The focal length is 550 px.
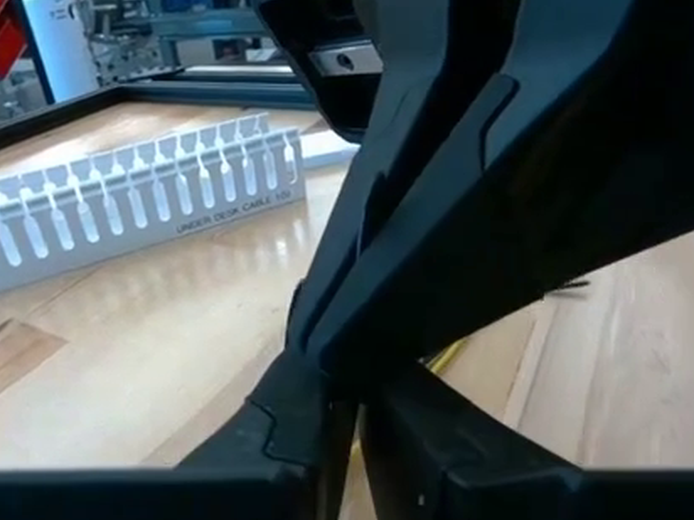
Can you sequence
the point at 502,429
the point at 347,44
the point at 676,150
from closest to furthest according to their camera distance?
the point at 502,429 < the point at 676,150 < the point at 347,44

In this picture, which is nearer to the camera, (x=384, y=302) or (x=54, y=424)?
(x=384, y=302)

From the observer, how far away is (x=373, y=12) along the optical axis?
109 mm

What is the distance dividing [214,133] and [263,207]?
0.07 metres

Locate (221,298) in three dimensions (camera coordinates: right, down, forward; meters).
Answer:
(-0.063, 0.019, 0.269)

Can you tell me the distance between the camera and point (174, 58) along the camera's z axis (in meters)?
2.80

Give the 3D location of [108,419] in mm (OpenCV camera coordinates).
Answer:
(-92, 62, 202)

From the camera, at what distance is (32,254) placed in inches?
11.17

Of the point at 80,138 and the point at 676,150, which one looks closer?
the point at 676,150

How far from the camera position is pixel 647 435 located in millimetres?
188

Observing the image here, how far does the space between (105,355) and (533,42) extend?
0.22 metres

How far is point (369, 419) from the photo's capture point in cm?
8.5

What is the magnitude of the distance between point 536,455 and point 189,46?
3217 millimetres

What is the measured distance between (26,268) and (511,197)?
0.29m

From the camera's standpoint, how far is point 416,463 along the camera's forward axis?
65 millimetres

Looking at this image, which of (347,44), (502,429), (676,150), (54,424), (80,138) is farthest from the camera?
(80,138)

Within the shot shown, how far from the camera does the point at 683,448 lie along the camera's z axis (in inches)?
7.23

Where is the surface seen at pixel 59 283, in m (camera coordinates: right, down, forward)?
(-0.160, 0.013, 0.289)

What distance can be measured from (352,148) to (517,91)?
1.130ft

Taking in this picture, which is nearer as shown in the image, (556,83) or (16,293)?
(556,83)

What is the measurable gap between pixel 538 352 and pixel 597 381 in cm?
2.3

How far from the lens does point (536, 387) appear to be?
20.8cm

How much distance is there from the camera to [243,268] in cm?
29.3
